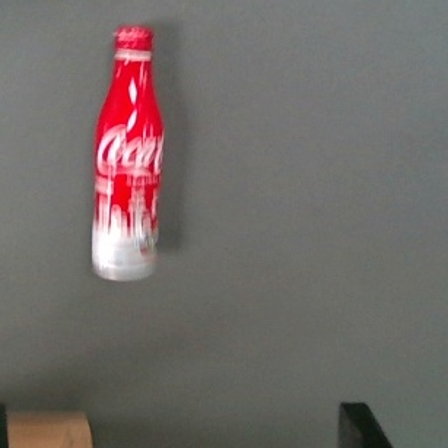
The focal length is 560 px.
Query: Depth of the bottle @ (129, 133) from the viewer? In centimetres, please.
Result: Approximately 40.1 cm
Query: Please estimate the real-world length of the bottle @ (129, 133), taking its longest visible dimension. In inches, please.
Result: Approximately 7.4 in
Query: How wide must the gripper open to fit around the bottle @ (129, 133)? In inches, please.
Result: Approximately 1.9 in
